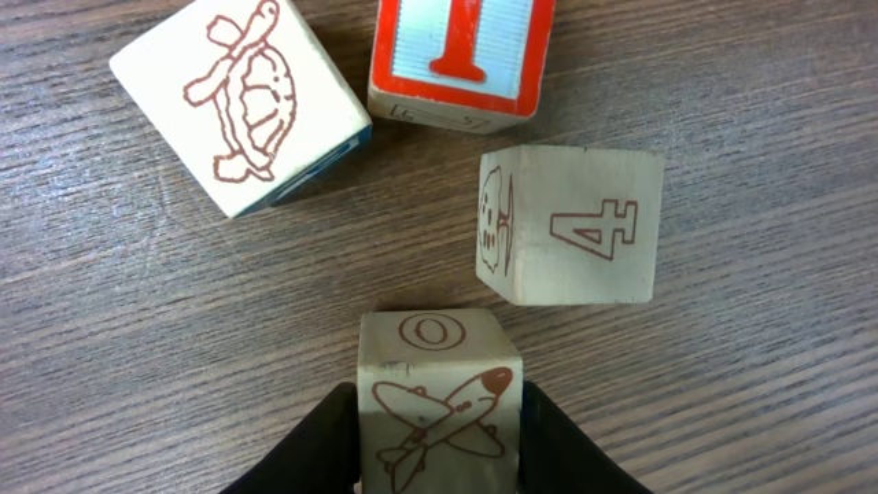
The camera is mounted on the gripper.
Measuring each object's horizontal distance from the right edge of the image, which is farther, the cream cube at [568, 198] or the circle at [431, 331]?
The circle
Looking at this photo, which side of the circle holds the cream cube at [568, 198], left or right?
Right
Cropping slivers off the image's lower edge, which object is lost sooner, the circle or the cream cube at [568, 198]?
The circle
